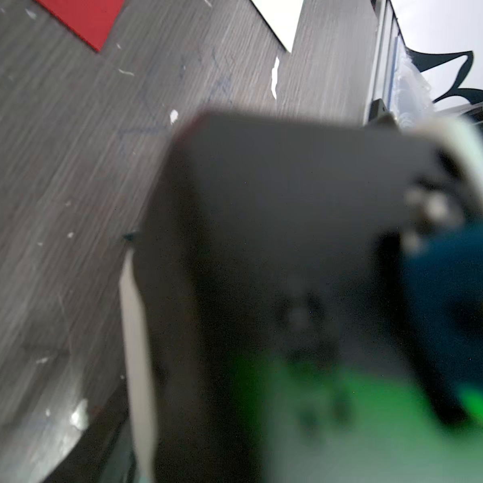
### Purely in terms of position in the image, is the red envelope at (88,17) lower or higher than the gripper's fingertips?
The red envelope at (88,17) is higher in the image.

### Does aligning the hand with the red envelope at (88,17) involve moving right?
No

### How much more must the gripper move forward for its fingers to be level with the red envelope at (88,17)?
That'd be 82 mm.

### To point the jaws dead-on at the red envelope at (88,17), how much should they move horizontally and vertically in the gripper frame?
Move the gripper 50 mm to the left and 113 mm up.

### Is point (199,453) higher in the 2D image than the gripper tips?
No.

